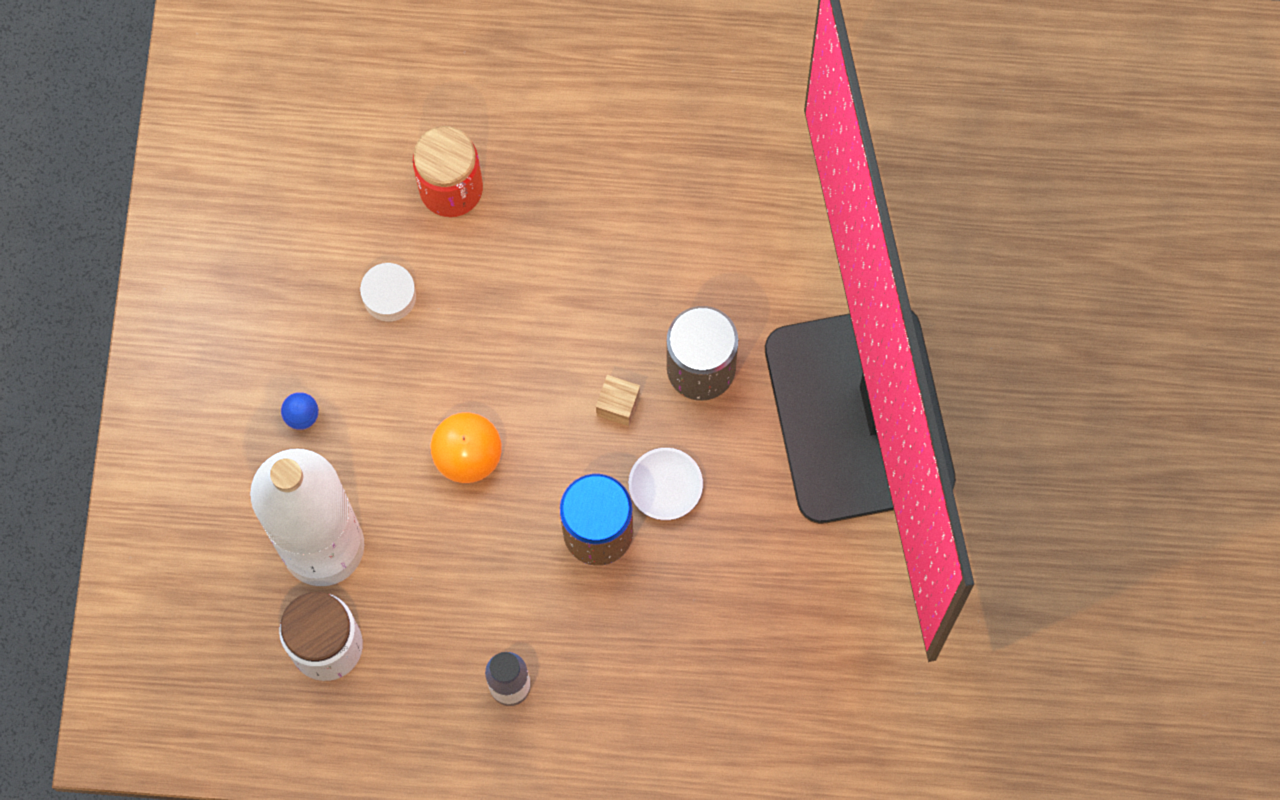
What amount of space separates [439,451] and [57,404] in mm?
1167

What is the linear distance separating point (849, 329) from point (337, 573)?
60.3 centimetres

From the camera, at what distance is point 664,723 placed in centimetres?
299.4

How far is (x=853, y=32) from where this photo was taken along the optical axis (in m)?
3.198

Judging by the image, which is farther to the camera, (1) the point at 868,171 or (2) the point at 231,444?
(2) the point at 231,444

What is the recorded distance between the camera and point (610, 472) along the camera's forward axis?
3066 millimetres

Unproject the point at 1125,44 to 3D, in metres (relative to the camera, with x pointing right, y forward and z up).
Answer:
(0.535, 3.192, 0.392)

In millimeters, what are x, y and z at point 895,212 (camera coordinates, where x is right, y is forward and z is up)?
(277, 3142, 203)

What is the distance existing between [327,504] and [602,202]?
0.534m

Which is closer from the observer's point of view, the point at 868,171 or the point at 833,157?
the point at 868,171

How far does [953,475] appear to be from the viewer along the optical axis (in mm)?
3052

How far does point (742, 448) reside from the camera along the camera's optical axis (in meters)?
3.072

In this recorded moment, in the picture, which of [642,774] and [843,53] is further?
[642,774]

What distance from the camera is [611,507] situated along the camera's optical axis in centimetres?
294.3

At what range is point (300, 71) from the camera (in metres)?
3.190

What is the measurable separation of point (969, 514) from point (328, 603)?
0.680 m

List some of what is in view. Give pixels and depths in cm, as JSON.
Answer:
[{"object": "jar", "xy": [321, 636], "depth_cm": 290.9}, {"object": "ball", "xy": [299, 410], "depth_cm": 304.6}]

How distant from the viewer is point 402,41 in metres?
3.199
